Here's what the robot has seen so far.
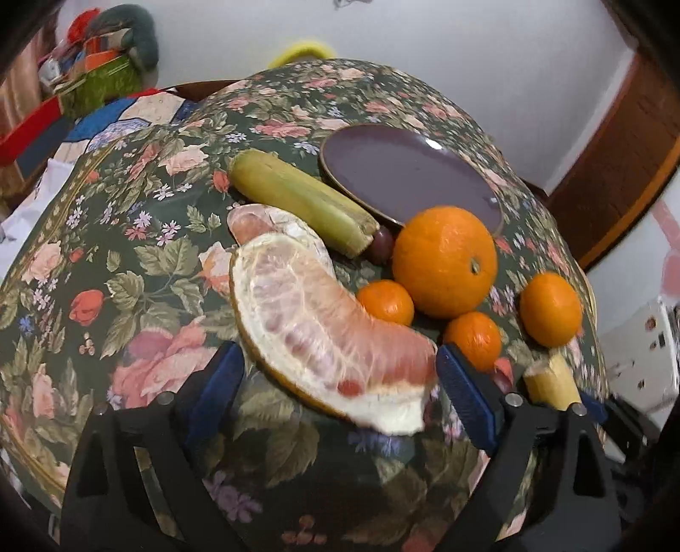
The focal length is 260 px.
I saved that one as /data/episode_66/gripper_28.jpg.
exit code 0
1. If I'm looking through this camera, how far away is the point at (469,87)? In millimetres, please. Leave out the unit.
1131
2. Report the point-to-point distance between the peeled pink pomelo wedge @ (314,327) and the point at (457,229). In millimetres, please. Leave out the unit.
89
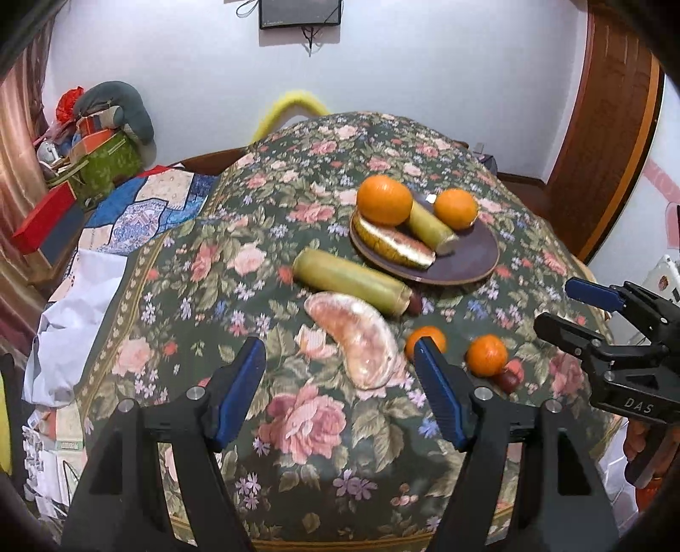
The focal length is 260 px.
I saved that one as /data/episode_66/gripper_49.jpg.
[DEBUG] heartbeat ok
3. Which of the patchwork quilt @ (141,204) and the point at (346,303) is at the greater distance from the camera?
patchwork quilt @ (141,204)
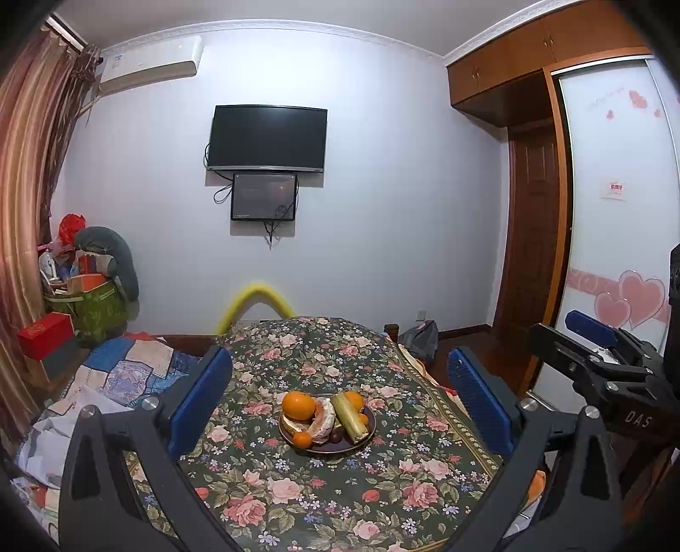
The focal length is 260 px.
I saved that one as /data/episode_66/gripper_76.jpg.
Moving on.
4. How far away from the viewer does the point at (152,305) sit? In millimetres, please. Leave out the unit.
1444
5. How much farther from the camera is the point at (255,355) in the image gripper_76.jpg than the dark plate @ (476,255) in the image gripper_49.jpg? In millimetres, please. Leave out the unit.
459
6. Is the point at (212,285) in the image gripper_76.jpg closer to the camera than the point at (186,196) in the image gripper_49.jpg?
no
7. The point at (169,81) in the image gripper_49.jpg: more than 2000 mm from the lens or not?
no
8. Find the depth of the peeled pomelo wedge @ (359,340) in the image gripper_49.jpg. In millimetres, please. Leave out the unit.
207
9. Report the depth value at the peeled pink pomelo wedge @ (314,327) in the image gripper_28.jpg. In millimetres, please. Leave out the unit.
104
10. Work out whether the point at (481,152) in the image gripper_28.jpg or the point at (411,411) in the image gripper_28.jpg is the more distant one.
point at (481,152) in the image gripper_28.jpg
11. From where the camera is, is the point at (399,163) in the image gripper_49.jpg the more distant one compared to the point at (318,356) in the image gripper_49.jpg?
yes
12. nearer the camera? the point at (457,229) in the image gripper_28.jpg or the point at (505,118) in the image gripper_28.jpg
point at (457,229) in the image gripper_28.jpg
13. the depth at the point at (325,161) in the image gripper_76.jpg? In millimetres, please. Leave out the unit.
1596
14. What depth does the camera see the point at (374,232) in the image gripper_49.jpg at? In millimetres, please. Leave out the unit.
287
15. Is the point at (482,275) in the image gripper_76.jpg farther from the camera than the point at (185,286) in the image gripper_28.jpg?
yes
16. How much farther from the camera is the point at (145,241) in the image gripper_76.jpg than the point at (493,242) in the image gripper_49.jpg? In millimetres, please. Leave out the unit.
1057
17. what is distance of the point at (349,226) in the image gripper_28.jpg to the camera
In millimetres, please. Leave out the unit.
154
